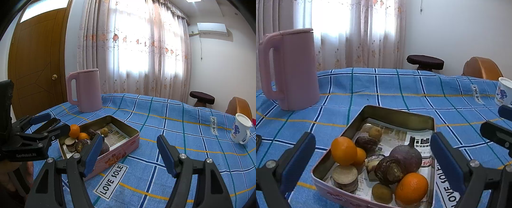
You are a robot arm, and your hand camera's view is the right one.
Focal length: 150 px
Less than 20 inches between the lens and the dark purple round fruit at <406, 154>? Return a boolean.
true
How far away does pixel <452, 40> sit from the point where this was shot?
215.5 centimeters
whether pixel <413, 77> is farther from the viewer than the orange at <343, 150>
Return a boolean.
true
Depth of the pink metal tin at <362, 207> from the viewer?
13.3 centimeters
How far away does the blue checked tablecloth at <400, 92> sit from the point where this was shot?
46.1 centimeters
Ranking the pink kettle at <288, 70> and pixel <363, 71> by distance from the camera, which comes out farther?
pixel <363, 71>
